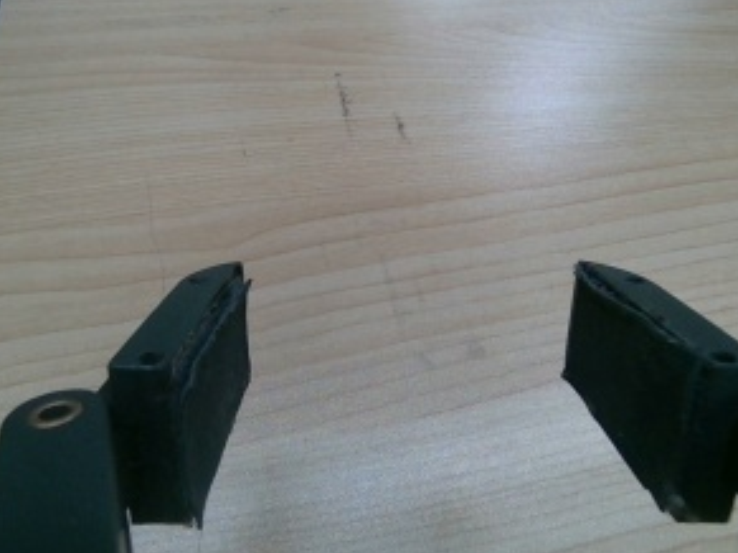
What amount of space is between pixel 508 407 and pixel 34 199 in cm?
17.6

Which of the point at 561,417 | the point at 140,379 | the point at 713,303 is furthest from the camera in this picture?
the point at 713,303

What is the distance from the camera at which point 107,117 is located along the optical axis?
0.218 m

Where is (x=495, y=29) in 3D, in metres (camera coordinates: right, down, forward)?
(0.062, -0.122, 0.270)

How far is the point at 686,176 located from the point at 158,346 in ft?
0.715

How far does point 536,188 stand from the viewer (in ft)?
0.691

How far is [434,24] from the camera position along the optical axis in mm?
269

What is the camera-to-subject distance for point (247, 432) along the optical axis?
0.152 metres

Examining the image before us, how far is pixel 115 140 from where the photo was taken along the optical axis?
0.693 feet

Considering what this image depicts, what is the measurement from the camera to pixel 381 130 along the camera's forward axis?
22.4 centimetres

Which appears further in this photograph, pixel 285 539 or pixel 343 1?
pixel 343 1

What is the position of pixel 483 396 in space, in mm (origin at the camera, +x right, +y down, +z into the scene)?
(33, 35, 162)

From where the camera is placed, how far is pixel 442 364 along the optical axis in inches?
6.60

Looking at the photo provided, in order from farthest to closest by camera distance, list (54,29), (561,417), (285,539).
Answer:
(54,29), (561,417), (285,539)

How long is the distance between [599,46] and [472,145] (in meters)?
0.102

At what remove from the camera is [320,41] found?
25.5 centimetres

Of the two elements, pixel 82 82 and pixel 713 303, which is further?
pixel 82 82

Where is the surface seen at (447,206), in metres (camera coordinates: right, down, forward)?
(0.029, -0.026, 0.203)

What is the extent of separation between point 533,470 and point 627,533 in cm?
2.7

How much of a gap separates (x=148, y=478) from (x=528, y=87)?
0.229 meters

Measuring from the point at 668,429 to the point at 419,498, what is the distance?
3.22 inches

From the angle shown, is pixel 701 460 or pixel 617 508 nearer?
pixel 701 460

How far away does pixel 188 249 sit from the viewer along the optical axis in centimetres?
18.5
